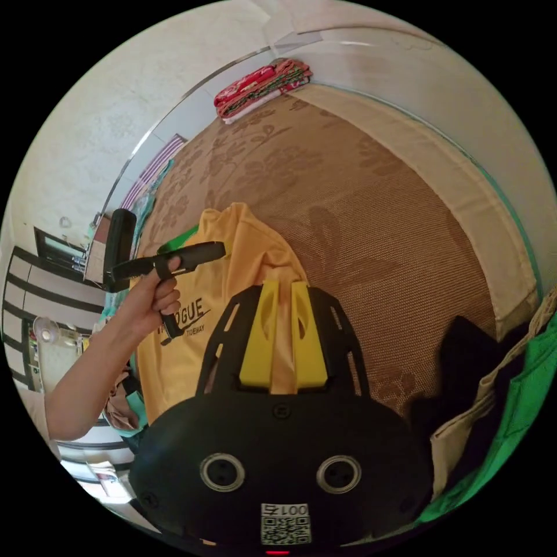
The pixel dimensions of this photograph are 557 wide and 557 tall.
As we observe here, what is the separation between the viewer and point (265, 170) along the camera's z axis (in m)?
0.33

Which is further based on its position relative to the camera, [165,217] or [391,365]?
[165,217]

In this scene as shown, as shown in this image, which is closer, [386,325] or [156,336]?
[386,325]

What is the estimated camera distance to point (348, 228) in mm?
213

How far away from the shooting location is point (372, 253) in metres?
0.19

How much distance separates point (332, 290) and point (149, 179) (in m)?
1.95

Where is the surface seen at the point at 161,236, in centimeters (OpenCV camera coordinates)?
(-47.3, -18.6, 53.8)

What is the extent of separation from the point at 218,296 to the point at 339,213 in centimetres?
24.9

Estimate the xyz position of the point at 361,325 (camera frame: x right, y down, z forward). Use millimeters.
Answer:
(97, 50, 177)

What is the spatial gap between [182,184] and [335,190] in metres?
0.73

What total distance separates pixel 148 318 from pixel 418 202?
42.4 centimetres

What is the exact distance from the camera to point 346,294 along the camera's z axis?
0.19 metres

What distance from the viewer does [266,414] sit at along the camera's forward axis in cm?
4.3

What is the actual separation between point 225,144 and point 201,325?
692 mm

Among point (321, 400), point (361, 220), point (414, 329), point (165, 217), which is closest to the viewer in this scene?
point (321, 400)

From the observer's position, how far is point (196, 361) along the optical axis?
0.28m

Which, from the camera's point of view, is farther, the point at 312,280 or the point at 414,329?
the point at 312,280

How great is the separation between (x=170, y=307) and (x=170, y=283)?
0.121 feet

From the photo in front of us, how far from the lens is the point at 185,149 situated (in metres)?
0.90

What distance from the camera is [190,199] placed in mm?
487

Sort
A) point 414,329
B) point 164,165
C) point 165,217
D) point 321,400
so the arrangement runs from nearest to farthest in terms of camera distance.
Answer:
point 321,400
point 414,329
point 165,217
point 164,165

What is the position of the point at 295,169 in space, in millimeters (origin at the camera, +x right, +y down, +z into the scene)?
(31, -233, 291)

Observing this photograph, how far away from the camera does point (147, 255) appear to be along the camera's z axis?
0.57m
